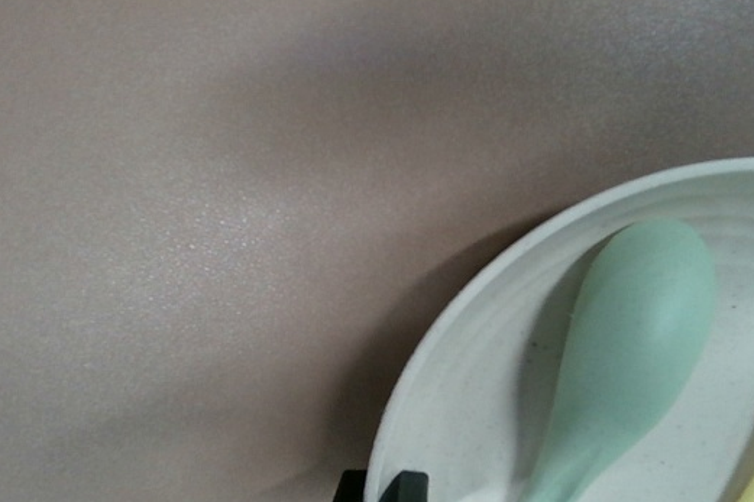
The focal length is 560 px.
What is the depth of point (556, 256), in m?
0.145
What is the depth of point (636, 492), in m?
0.165
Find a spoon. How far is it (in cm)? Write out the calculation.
Location: (647, 297)
Endpoints: (558, 379), (664, 414)
Span in the image = √((664 - 558)² + (414 - 379)²) = 112 px
True span ≈ 2.8 cm
Depth = focal length × true span / span in the image = 560 × 2.8 / 112 = 14.0 cm
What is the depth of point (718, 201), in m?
0.138
